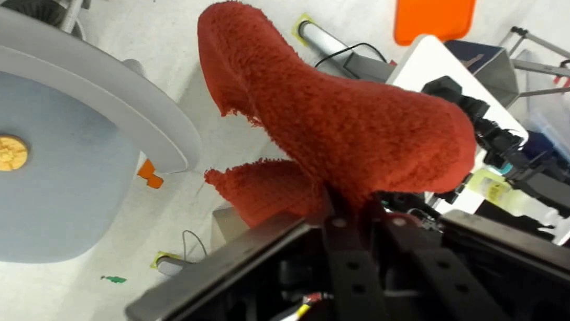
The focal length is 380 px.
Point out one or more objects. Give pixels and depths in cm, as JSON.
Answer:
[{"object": "yellow disc", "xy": [6, 153], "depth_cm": 75.9}, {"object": "green scrap", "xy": [114, 279], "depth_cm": 147.8}, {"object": "blue-grey chair seat", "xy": [54, 209], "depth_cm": 84.6}]

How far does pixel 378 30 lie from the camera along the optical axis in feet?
4.842

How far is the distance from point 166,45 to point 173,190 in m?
0.514

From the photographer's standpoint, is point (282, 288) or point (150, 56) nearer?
point (282, 288)

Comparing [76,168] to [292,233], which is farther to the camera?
[76,168]

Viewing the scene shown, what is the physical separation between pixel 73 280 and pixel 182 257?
0.397m

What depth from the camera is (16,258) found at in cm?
86.2

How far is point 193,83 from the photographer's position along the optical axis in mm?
1294

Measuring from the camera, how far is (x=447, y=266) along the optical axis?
0.335ft

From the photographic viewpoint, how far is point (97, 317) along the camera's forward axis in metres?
1.516

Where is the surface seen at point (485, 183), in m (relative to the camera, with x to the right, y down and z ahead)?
(0.561, 0.064, 1.075)

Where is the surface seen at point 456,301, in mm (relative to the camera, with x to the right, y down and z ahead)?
(40, 33, 90)

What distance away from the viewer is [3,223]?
819 mm

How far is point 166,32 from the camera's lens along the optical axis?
1.199 meters

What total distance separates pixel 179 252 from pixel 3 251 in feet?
2.437

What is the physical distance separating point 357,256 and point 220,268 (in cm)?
3.7

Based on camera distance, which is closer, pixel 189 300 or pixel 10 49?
pixel 189 300

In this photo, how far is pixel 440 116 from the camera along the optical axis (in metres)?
0.156
